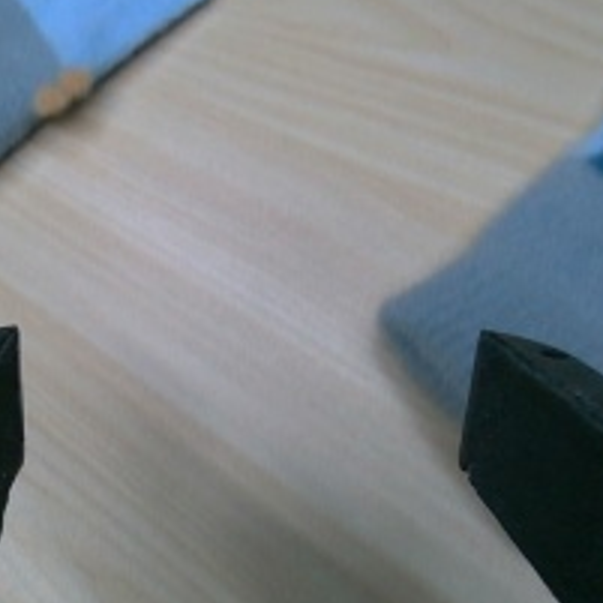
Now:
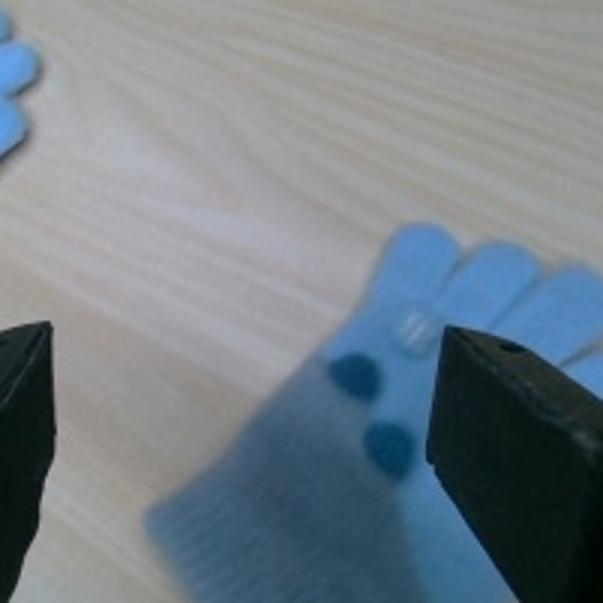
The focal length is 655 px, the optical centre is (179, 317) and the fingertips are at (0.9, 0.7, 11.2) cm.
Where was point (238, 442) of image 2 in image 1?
[485, 236]
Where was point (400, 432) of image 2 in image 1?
out of view
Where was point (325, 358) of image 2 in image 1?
[581, 155]
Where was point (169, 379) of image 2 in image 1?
[386, 199]
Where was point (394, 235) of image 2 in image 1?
out of view
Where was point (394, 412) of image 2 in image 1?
out of view
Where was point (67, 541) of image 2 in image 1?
[282, 352]
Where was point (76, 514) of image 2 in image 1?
[289, 327]
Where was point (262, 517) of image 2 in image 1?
[528, 302]
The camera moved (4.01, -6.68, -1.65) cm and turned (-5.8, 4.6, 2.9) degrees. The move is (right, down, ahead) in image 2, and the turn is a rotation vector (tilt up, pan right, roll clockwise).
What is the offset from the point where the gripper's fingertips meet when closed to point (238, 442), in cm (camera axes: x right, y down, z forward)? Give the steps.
Same point in image 1: (485, 236)
Lens distortion: small
Corrected for the turn = (485, 236) rotated by (5.8, -4.6, -2.9) degrees = (422, 157)
Disparity in y = 157 - 442 = -285 px
Pixels from centre = 157 - 317 = -160 px
Depth = (focal length × move down - pixels from centre × move ahead) / disparity = (655 × (-6.68) - (-160) × (-1.65)) / (-285) = (-4375.4 - 264) / (-285) = -4639.4 / (-285) = 16.3 cm
Right of the camera = (x - centre x) × depth / focal length = (238 - 179) × 16.3 / 655 = 1.5 cm
Down from the camera = (y - centre y) × depth / focal length = (442 - 317) × 16.3 / 655 = 3.1 cm
Offset = (right, down, depth) - fingertips = (1.5, 3.1, 16.3) - (0.9, 0.7, 11.2) = (0.6, 2.4, 5.1) cm
Between the fingers? no
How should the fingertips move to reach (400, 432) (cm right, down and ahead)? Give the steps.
Same point in image 1: out of view, so can't triangulate
Estimated depth ≈ 15.4 cm
Right of the camera = (x - centre x) × depth / focal length = (400 - 179) × 15.4 / 655 = 5.2 cm
Down from the camera = (y - centre y) × depth / focal length = (432 - 317) × 15.4 / 655 = 2.7 cm
Offset = (right, down, depth) - fingertips = (5.2, 2.7, 15.4) - (0.9, 0.7, 11.2) = (4.3, 2.0, 4.2) cm
Between the fingers? no
